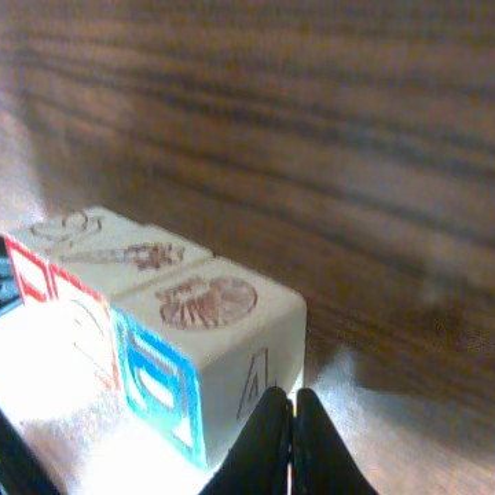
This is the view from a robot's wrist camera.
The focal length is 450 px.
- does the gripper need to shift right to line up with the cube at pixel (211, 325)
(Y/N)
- N
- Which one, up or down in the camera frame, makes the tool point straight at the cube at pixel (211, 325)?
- Up
